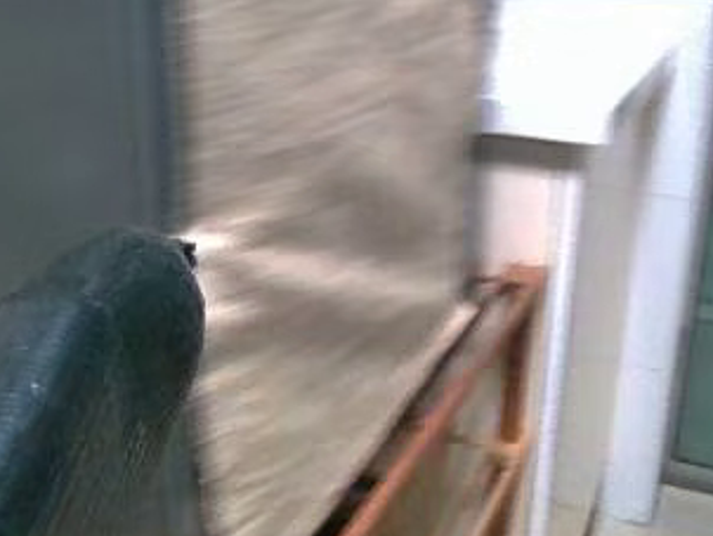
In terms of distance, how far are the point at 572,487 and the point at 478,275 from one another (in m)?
0.395

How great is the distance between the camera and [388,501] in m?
0.557

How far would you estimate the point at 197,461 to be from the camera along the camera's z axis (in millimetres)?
400

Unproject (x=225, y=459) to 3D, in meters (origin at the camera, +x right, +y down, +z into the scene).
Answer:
(-0.053, 0.079, 0.408)

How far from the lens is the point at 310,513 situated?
18.36 inches

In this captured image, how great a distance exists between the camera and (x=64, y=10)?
0.355 metres

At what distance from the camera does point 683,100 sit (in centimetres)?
113.6

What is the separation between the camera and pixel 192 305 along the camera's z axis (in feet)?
0.333

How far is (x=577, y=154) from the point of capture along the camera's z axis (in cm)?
80.9

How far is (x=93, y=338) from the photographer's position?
0.246 ft

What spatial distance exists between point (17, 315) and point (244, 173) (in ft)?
1.016

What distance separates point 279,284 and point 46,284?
0.335 m

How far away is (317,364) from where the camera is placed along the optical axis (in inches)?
17.93

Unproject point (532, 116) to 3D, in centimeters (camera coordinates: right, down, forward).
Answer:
(14.9, -12.6, 79.8)

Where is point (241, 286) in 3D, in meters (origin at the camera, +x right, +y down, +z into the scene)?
(-0.046, 0.008, 0.395)
